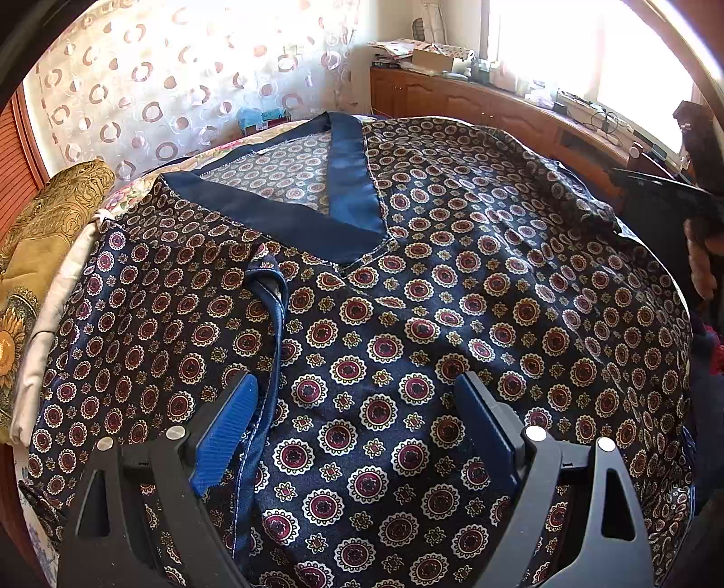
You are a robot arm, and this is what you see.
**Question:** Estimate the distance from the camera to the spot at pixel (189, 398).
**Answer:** around 4.4 inches

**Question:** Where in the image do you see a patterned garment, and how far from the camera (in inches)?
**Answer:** (407, 317), 5.3 inches

